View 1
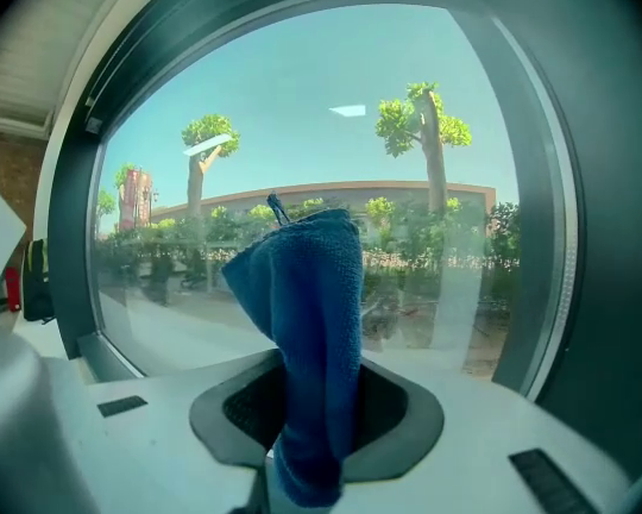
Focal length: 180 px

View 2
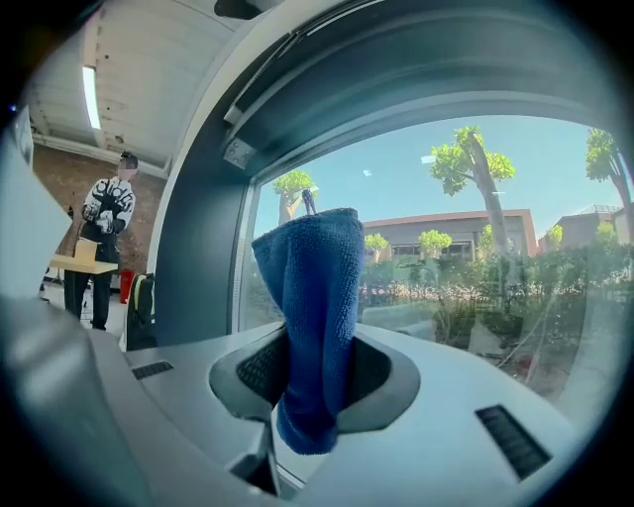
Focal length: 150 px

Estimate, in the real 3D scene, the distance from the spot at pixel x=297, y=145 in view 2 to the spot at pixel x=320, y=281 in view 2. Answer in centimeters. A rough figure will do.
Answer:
20 centimetres
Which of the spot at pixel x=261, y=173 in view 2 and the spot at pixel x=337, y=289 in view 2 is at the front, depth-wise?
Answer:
the spot at pixel x=337, y=289 in view 2
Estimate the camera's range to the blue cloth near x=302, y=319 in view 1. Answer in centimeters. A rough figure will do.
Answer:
8 centimetres
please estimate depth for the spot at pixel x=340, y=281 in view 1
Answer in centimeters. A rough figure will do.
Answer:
8 centimetres
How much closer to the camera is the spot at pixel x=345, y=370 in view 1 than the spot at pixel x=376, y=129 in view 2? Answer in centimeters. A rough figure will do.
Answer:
6 centimetres
